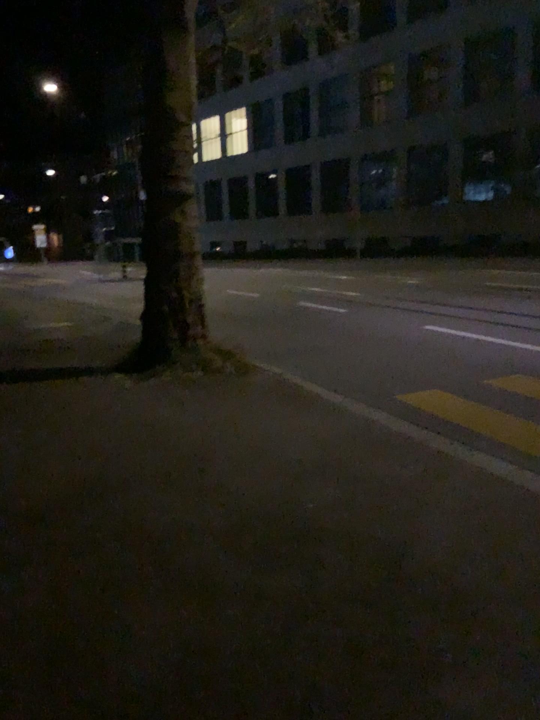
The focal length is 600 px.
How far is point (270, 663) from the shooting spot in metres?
2.20

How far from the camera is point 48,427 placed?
16.3 feet

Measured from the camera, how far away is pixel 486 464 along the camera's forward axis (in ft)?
13.8

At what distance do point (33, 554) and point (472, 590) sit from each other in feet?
6.88

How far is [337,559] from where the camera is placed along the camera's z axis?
2932 mm

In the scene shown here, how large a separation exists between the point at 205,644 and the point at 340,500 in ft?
4.89

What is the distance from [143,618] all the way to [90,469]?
1797 millimetres

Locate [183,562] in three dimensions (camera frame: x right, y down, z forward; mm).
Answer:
(-413, 1011, 2893)

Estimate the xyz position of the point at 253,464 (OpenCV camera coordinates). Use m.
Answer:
(-0.11, 0.78, 4.20)

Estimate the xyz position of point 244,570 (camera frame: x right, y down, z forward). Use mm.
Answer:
(-113, 1026, 2824)

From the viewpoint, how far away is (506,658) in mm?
2219

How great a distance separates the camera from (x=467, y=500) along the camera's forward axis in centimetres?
360

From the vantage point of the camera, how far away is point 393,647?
2.29 m

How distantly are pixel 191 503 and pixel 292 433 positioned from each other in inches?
57.2

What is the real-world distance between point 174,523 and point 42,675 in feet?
3.99

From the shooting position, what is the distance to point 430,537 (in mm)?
3154

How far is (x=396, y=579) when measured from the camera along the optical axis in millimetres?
2754
